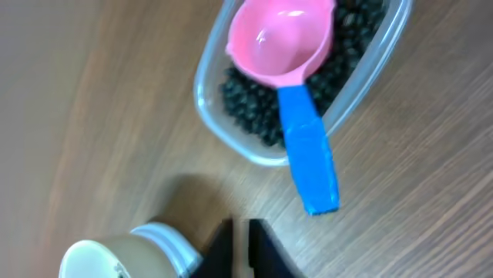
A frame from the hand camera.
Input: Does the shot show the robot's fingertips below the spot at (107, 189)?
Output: yes
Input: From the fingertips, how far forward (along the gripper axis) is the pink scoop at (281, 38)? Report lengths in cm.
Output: 14.1 centimeters
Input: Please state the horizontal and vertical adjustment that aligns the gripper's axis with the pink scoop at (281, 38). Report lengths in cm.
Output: right by 2.9 centimeters / up by 6.1 centimeters
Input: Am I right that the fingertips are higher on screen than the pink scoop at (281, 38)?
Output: no
